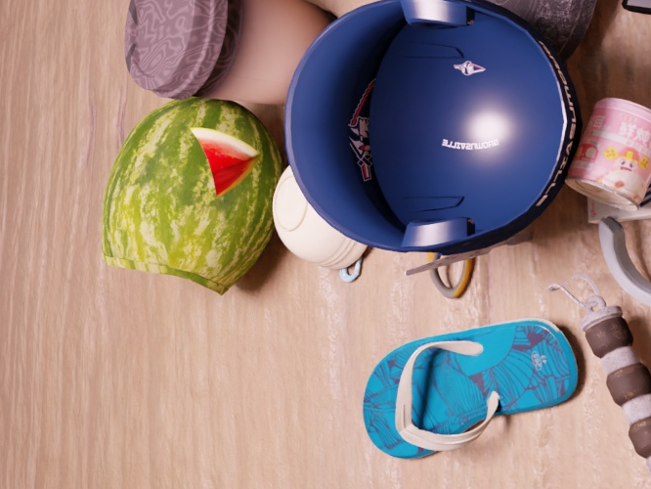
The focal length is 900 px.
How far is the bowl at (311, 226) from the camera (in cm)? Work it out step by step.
Edge pixels: (275, 186), (352, 265)
Actual size across the view ≈ 13.2 cm
Size in the image = √((352 − 275)² + (265 − 186)²) = 110 px
Distance from the camera = focal length × actual size / size in the image = 900 × 13.2 / 110 = 108.0 cm
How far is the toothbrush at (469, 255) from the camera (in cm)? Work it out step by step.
Edge pixels: (405, 274), (533, 233)
Actual size across the view ≈ 12.4 cm
Size in the image = √((533 − 405)² + (274 − 233)²) = 134 px
Distance from the camera = focal length × actual size / size in the image = 900 × 12.4 / 134 = 83.3 cm
